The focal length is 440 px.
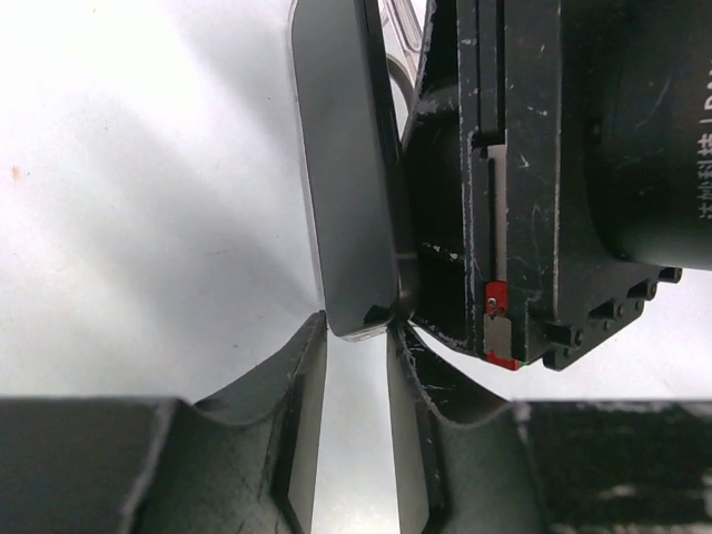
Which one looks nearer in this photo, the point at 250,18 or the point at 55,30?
the point at 55,30

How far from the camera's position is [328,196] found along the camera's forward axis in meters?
0.15

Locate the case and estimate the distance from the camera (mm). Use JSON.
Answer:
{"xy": [398, 28], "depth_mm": 224}

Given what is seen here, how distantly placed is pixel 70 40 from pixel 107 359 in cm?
13.4

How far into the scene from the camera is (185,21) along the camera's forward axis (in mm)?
196

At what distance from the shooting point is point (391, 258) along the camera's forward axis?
0.12 m

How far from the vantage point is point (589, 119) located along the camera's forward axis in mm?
75

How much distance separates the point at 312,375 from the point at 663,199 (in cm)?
8.0

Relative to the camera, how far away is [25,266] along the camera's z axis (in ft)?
0.51

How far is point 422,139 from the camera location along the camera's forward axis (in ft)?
0.39

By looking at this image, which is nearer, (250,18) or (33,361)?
(33,361)

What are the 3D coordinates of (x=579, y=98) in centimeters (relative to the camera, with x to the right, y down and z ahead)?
(3.7, -2.9, 7.4)

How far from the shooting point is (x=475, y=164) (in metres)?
0.09

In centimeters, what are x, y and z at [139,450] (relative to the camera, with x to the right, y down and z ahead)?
(-1.7, 1.4, 3.3)

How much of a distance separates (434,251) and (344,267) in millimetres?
34

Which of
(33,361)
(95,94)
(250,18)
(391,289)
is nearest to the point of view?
(391,289)

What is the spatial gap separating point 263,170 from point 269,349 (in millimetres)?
77

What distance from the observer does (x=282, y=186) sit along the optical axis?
0.19m
